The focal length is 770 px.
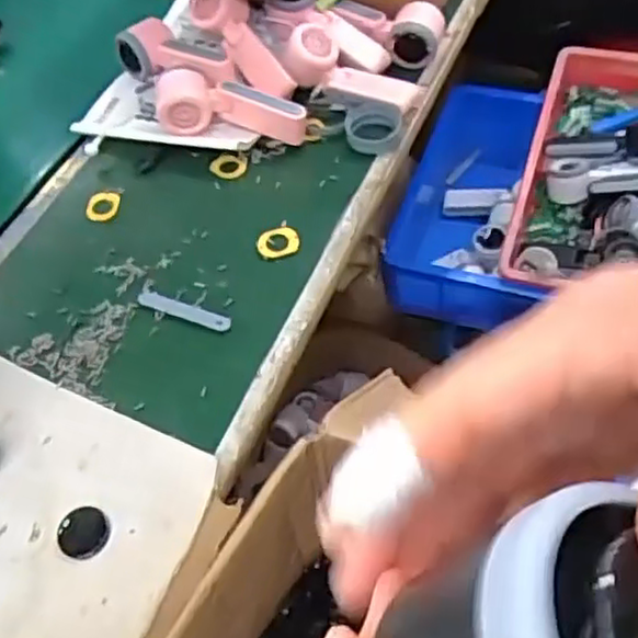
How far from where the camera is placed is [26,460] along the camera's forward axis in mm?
627

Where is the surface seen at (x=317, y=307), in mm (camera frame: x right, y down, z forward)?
(-2, -11, 705)

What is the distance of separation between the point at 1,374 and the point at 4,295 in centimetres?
8.8

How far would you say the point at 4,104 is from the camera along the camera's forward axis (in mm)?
1262

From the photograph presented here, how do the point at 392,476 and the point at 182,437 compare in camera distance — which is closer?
the point at 392,476

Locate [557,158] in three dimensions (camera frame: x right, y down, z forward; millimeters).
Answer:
(351, -237, 1139)

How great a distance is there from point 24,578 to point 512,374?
512 mm

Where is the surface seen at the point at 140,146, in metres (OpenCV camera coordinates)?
(-0.194, -0.188, 0.832)

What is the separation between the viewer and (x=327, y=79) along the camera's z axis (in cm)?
86.2

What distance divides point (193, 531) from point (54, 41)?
101.0 cm

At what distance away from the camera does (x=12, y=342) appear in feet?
2.294

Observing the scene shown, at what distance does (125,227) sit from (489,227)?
62.1 centimetres

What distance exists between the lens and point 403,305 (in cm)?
118.8

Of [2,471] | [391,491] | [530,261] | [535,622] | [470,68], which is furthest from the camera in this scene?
[470,68]

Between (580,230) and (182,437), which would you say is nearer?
(182,437)

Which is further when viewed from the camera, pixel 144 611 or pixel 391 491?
pixel 144 611

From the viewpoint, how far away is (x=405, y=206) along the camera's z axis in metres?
1.292

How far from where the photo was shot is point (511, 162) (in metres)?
1.333

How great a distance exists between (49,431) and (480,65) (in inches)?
52.07

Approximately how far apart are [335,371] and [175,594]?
0.783 metres

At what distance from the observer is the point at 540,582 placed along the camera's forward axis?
122 millimetres

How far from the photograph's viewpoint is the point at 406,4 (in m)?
0.873

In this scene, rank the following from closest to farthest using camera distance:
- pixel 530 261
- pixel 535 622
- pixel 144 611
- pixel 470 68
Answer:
pixel 535 622
pixel 144 611
pixel 530 261
pixel 470 68
